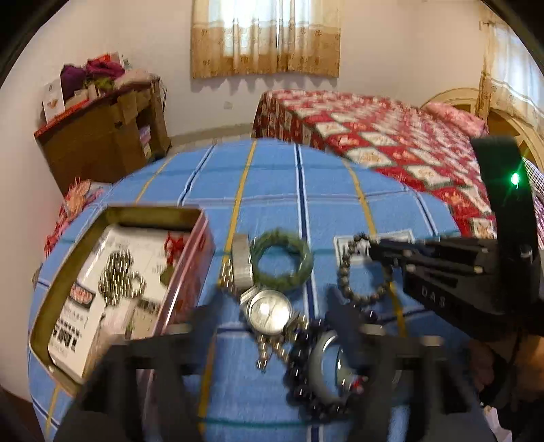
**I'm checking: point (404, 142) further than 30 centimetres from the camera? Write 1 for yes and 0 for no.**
1

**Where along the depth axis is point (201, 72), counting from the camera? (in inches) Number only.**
55

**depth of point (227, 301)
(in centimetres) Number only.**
17

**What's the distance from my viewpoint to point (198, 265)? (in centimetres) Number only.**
17

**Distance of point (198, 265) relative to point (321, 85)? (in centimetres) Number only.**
236

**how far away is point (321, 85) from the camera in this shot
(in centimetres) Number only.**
179

